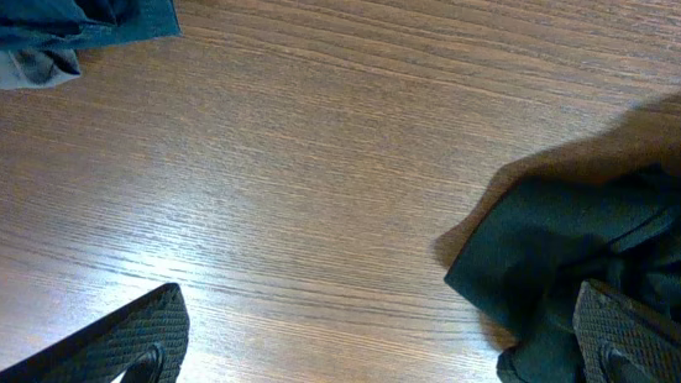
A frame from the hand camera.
[request] Should the TCP slide left or right to align with the cloth at (x=664, y=235)?
[reply] Right.
[request] How far must I push the gripper forward so the fingertips line up with the cloth at (x=664, y=235)?
[reply] 9.4 cm.
